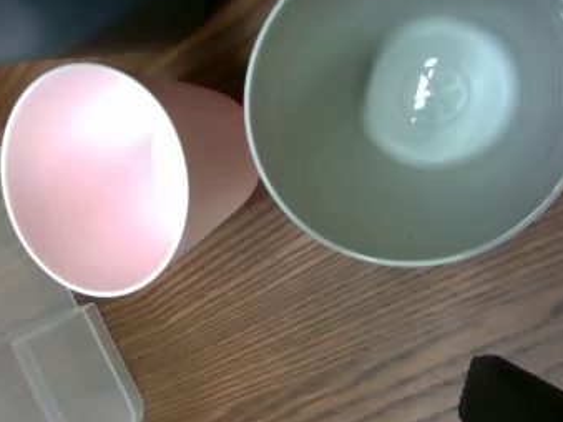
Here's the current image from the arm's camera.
Input: Which of the spot at x=221, y=226 and the spot at x=113, y=412 is the camera farther from? Answer in JSON.
Output: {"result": "spot at x=113, y=412"}
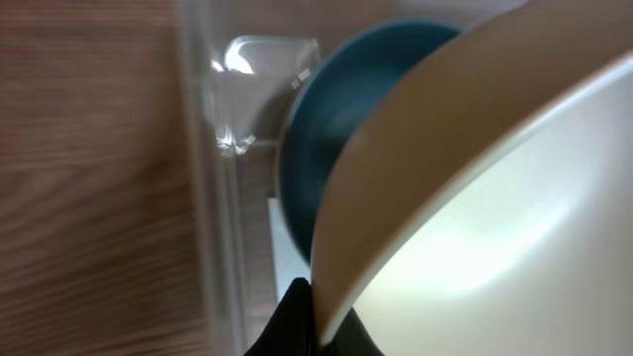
Input: Which of the spot at x=43, y=192 and the spot at x=398, y=237 is the camera farther from? Answer in JSON.
Output: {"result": "spot at x=43, y=192"}
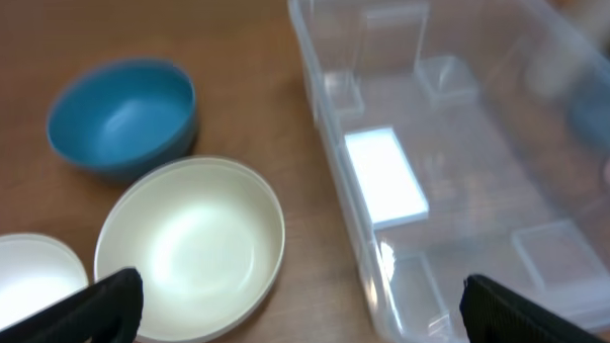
Input: Which of the spot at x=369, y=83 and the spot at x=506, y=234 is the camera farther from? Answer in JSON.
Output: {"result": "spot at x=369, y=83"}
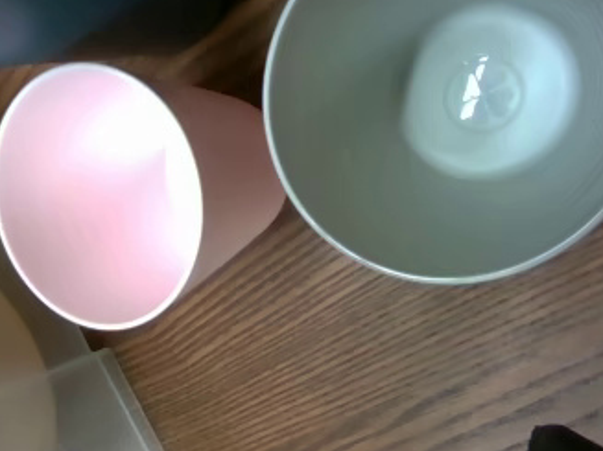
Input: Which of the spot at x=288, y=234 and the spot at x=297, y=118 is the camera farther from? Answer in JSON.
Output: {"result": "spot at x=288, y=234"}
